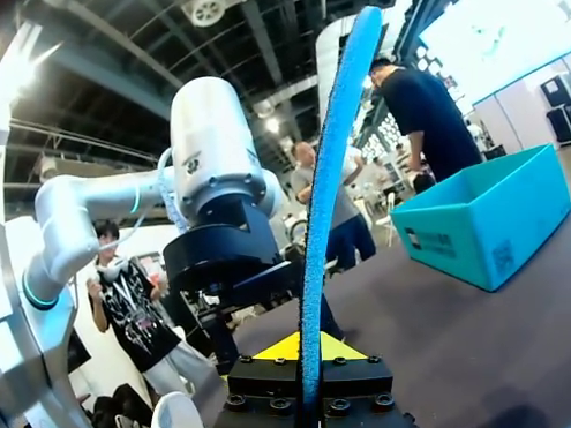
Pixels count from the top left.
Query: whether the point at 132,295 is farther from the viewer than the point at 225,295
True or false?
Result: True
Query: Which is further off, the point at 200,202 or the point at 113,310? Reply in plain English.
Result: Seen from the camera, of the point at 200,202 and the point at 113,310 the further one is the point at 113,310.
Query: Which is further into the scene, the point at 415,265 or the point at 493,233? Reply in plain English.
Result: Of the point at 415,265 and the point at 493,233, the one sitting further away is the point at 415,265.
